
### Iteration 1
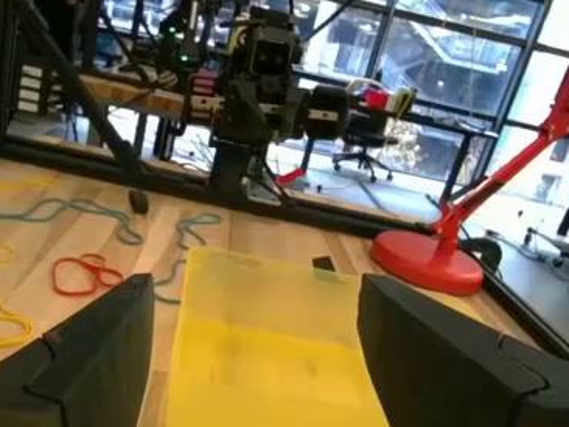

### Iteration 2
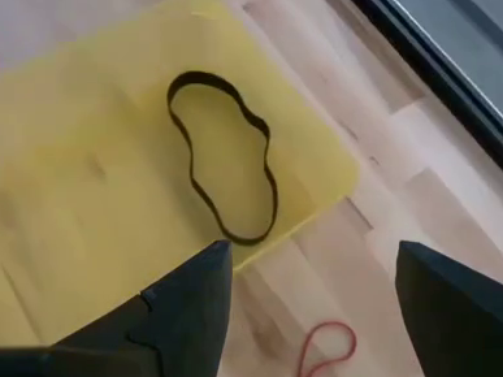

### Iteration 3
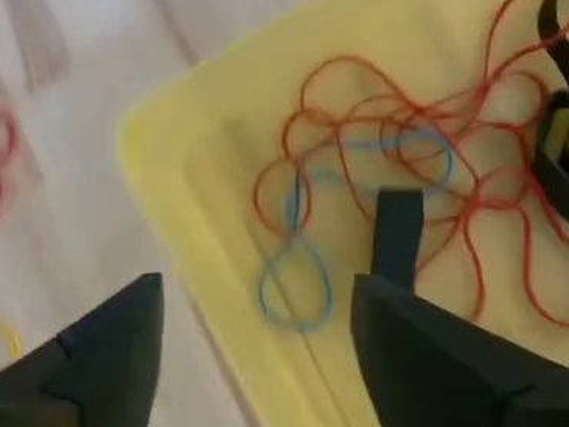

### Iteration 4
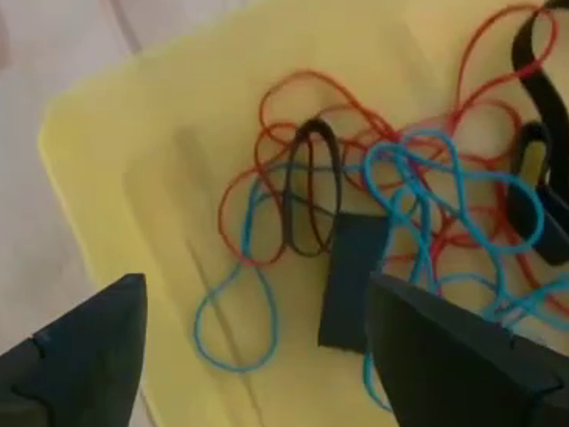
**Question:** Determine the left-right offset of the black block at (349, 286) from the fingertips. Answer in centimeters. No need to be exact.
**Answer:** 4 centimetres right

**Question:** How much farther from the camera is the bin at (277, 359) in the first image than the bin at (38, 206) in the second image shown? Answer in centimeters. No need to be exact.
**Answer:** 13 centimetres

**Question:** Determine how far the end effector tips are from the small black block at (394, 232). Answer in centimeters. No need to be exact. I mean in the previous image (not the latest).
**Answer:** Approximately 14 centimetres

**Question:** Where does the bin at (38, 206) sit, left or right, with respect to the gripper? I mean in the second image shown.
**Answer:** Left

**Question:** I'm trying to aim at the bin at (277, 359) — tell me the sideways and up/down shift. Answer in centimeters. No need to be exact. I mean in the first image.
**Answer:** 4 centimetres right and 21 centimetres down

